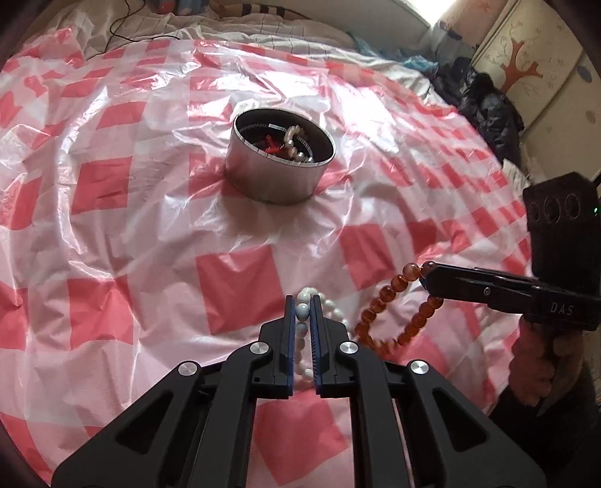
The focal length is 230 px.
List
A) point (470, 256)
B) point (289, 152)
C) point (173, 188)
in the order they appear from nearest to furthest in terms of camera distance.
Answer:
point (173, 188) → point (289, 152) → point (470, 256)

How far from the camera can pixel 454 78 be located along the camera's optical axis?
804mm

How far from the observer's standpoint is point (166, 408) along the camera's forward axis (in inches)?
1.98

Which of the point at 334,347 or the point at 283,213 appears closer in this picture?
the point at 334,347

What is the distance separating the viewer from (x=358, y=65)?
53.6 centimetres

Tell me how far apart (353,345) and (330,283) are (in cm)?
9.0

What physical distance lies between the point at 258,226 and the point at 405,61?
3.725ft

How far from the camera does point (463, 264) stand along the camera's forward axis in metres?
0.266

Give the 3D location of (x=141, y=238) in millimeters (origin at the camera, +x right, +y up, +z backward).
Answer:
(-115, 4, -142)

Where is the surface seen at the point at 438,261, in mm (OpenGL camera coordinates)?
(166, -19, -238)

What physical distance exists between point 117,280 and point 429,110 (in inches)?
35.70

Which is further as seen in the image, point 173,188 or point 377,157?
point 377,157

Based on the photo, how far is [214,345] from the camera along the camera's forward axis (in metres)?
0.126

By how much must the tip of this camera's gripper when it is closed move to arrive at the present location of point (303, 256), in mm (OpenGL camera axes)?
(4, 26, -42)

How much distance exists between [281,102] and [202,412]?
1.201 feet

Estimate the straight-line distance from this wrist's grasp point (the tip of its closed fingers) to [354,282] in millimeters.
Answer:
66

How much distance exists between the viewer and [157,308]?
0.127m

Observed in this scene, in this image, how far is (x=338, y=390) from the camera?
0.219 ft

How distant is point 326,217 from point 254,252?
0.247ft

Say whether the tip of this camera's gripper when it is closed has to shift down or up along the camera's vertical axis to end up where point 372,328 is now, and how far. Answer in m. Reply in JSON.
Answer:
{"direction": "down", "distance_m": 0.033}

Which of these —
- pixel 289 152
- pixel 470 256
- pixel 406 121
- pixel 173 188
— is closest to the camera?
pixel 173 188

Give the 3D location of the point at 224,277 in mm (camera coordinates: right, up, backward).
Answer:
(-49, -22, -148)

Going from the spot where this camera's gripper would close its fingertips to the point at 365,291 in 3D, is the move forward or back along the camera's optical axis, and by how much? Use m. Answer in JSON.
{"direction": "forward", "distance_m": 0.050}

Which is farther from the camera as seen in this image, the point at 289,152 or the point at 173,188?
the point at 289,152

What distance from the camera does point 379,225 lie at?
21.4cm

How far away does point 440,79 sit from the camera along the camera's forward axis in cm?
76.5

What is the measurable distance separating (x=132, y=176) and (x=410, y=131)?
0.493 meters
